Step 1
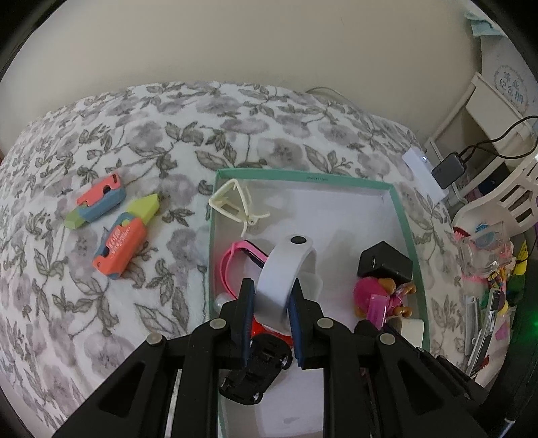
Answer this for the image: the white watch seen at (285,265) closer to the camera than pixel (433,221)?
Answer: yes
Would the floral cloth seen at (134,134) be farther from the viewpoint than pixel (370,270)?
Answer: yes
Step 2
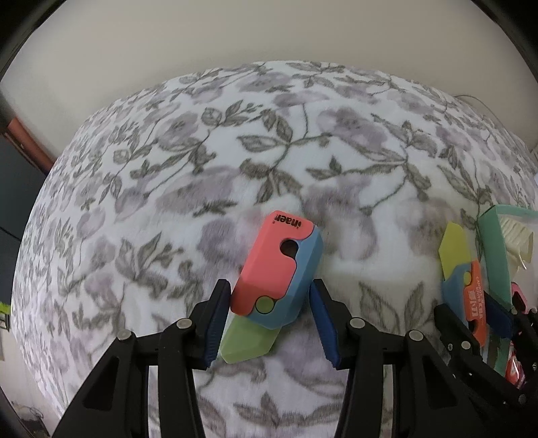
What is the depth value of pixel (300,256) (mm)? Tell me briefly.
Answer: Around 121mm.
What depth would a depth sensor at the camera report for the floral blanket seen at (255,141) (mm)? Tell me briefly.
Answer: 191mm.
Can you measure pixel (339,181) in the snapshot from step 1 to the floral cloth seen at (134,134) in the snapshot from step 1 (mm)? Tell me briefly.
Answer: About 314mm, straight-line.
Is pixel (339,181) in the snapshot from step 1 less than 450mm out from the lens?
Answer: yes
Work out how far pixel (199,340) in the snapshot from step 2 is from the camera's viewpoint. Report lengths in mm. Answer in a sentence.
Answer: I'd estimate 72mm.
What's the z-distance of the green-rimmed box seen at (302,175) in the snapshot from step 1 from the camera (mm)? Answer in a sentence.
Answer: That's 227mm.
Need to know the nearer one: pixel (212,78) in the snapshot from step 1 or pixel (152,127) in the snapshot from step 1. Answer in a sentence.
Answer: The closer one is pixel (152,127) in the snapshot from step 1.
